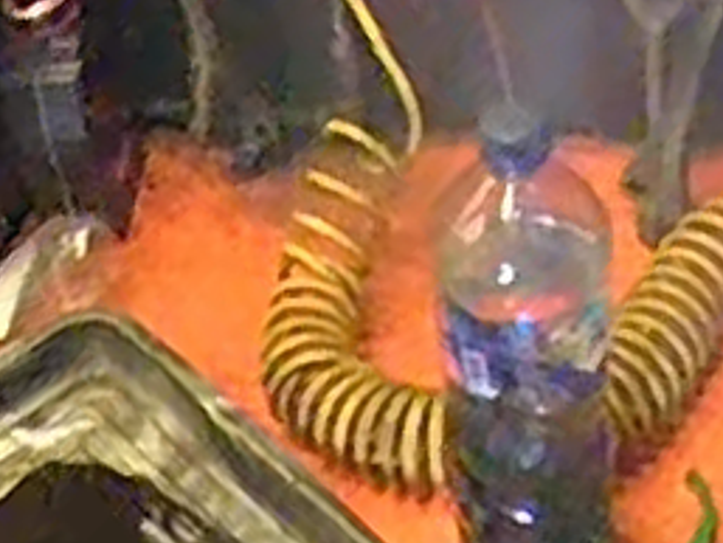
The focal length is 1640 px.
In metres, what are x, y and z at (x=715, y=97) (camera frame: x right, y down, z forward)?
(0.229, -0.113, 1.072)

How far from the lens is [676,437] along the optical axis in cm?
94.7

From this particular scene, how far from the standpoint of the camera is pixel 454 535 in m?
0.92

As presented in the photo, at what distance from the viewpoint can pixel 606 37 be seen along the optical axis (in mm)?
1068

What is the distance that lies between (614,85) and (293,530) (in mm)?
372

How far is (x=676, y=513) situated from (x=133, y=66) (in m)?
0.51

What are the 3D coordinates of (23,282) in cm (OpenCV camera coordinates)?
(-23.2, 0.8, 111.9)

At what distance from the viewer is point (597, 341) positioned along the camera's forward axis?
0.77 meters

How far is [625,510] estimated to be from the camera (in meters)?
0.91

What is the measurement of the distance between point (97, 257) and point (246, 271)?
0.11 m

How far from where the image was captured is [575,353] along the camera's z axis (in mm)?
763

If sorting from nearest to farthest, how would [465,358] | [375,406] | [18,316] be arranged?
1. [465,358]
2. [375,406]
3. [18,316]

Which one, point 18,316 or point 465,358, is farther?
point 18,316

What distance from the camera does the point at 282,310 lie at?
104.3 cm

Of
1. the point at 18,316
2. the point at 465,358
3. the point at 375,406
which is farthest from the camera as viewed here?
the point at 18,316

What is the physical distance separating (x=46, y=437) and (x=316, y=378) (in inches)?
7.11

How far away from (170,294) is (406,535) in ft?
0.86

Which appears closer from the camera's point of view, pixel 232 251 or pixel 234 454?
pixel 234 454

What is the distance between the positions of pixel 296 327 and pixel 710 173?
0.970 ft

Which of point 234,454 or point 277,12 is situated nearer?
point 234,454

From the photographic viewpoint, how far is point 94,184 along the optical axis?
3.762 feet

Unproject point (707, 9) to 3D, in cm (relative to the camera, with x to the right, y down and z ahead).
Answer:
(21.2, -16.1, 101.8)

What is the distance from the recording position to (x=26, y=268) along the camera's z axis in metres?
1.12
